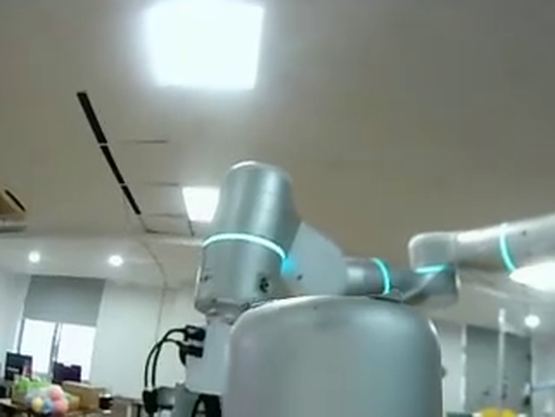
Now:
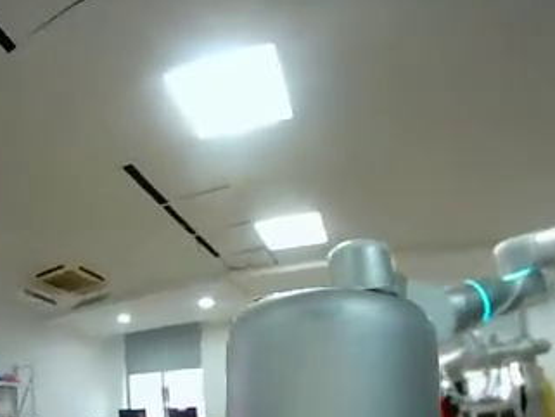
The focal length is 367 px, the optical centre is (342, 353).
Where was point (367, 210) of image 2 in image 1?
[296, 203]
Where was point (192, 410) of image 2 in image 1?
[77, 369]
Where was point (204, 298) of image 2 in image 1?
[115, 255]
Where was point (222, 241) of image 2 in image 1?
[146, 198]
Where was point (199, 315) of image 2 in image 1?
[106, 272]
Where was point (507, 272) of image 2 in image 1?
[419, 265]
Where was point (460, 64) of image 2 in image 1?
[435, 82]
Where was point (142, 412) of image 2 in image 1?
[29, 360]
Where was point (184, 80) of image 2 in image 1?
[164, 17]
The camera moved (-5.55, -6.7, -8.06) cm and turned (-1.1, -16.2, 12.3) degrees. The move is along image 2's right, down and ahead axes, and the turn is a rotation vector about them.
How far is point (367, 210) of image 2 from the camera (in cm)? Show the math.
In image 1: (296, 203)
Lens distortion: too large to triangulate
Estimated depth ≈ 309.6 cm
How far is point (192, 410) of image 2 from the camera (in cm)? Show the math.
In image 1: (77, 369)
Lens distortion: too large to triangulate
Estimated depth ≈ 506.6 cm
